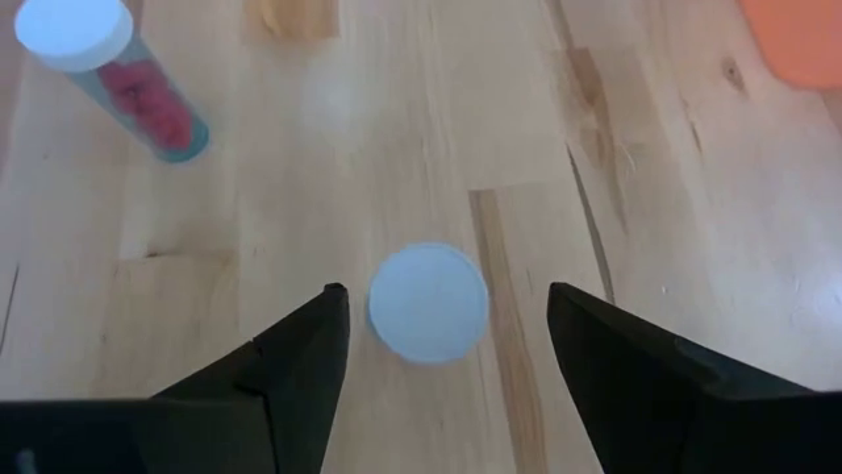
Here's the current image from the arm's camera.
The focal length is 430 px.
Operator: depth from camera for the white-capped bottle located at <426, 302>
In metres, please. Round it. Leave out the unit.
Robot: 0.09
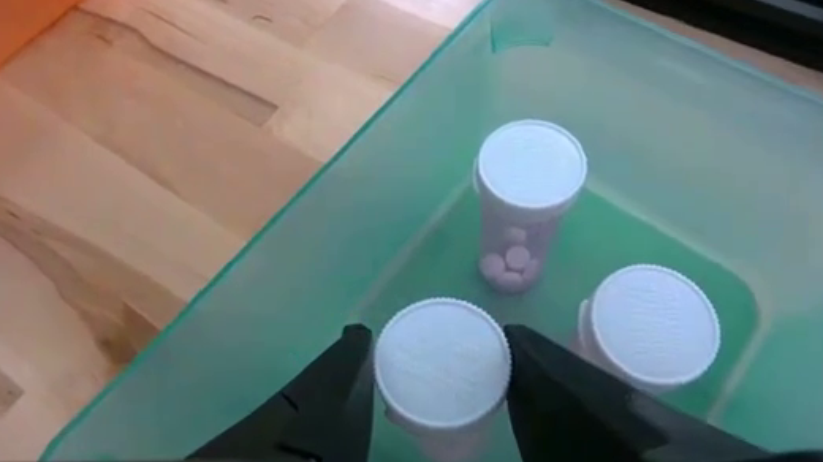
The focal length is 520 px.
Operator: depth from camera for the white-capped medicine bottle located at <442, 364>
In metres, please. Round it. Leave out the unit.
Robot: 0.10
